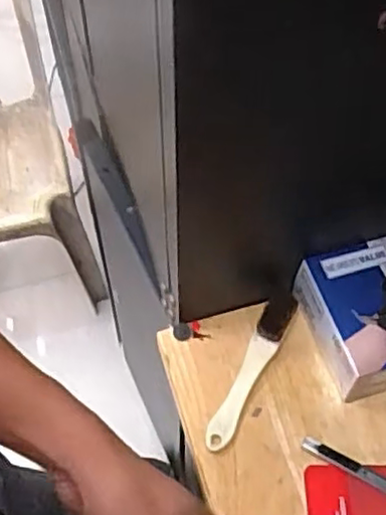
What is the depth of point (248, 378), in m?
0.589
